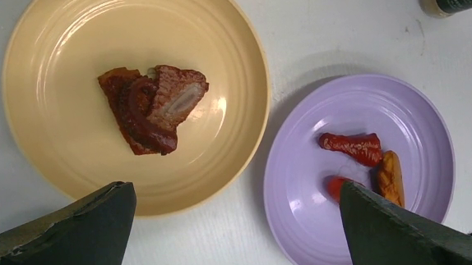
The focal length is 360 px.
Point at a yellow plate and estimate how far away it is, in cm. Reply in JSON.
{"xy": [131, 13], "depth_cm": 28.4}
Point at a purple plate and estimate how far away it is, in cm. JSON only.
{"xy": [368, 103], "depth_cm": 34.0}
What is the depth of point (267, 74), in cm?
29.6
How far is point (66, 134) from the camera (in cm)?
28.0
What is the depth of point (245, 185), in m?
0.33
